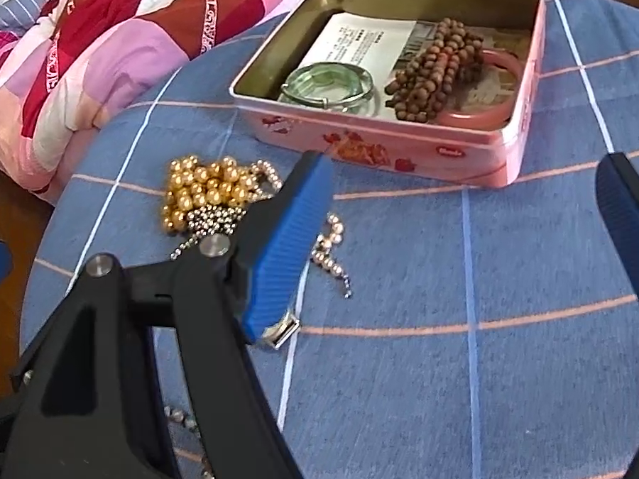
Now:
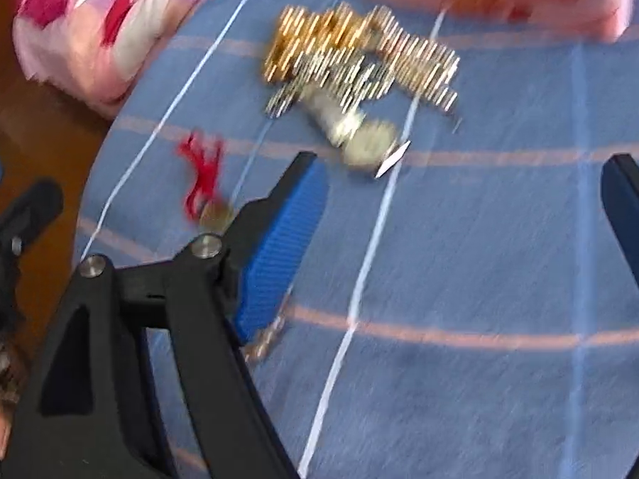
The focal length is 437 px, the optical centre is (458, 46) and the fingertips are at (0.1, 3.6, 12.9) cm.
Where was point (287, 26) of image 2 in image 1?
[179, 177]
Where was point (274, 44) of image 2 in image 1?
[169, 194]
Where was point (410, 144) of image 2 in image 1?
[303, 318]
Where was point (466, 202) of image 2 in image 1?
[362, 373]
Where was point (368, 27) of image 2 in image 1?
[256, 177]
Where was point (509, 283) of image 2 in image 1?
[409, 450]
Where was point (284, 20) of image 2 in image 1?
[175, 171]
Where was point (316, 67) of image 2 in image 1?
[210, 222]
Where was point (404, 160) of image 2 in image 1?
[300, 329]
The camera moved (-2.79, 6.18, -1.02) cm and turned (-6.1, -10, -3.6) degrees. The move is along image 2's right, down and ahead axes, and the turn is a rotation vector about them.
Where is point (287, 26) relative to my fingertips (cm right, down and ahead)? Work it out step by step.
In image 1: (179, 177)
Lens distortion: too large to triangulate
Depth ≈ 28.0 cm
Right of the camera ≈ -11.6 cm
Down from the camera ≈ -1.3 cm
From the fingertips = (right, down, depth) - fingertips = (-11.6, -1.3, 28.0) - (0.1, 3.6, 12.9) = (-11.7, -4.9, 15.1) cm
Between the fingers? no
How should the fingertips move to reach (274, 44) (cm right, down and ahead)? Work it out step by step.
In image 1: (169, 194)
Lens distortion: too large to triangulate
Depth ≈ 28.7 cm
Right of the camera ≈ -12.9 cm
Down from the camera ≈ -0.1 cm
From the fingertips = (right, down, depth) - fingertips = (-12.9, -0.1, 28.7) - (0.1, 3.6, 12.9) = (-13.0, -3.7, 15.8) cm
Between the fingers? no
